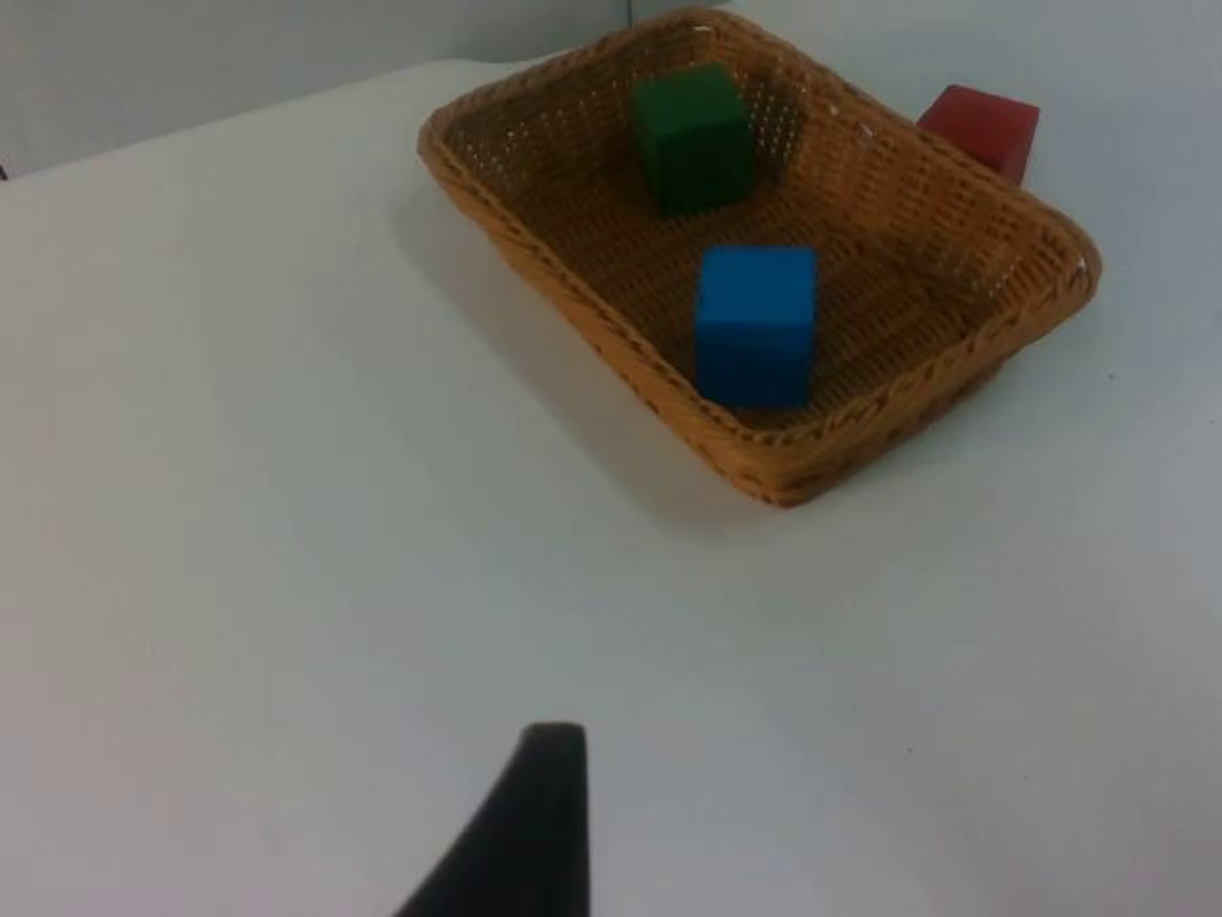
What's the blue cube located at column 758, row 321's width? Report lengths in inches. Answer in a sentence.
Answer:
Width-wise, the blue cube located at column 758, row 321 comes in at 1.9 in.
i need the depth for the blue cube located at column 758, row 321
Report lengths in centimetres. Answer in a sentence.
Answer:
From where the picture was taken, the blue cube located at column 758, row 321 is about 48.0 cm away.
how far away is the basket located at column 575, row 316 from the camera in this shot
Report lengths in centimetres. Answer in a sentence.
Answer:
The camera is separated from the basket located at column 575, row 316 by 49.7 cm.
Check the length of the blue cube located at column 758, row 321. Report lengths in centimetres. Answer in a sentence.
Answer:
The length of the blue cube located at column 758, row 321 is about 7.0 cm.
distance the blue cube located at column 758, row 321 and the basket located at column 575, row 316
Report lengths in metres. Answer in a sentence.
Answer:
The distance separating the blue cube located at column 758, row 321 and the basket located at column 575, row 316 is roughly 0.078 m.
